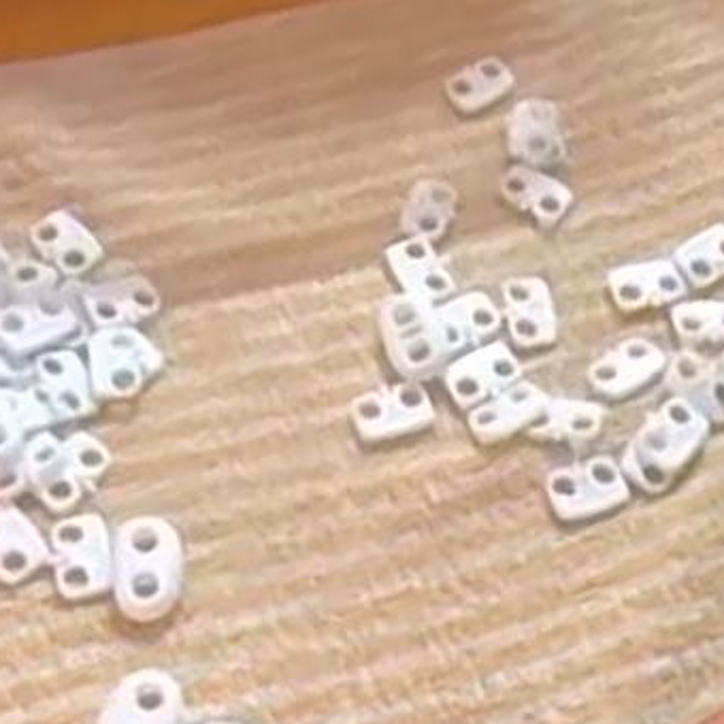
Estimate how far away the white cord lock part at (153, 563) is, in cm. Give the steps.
Edge pixels: (148, 516), (148, 623)
Physical span ≈ 2.3 cm
Span in the image = 623 - 516 = 107 px
Focal length ≈ 1670 px
Depth = focal length * physical span / span in the image = 1670 * 2.3 / 107 = 35.9 cm
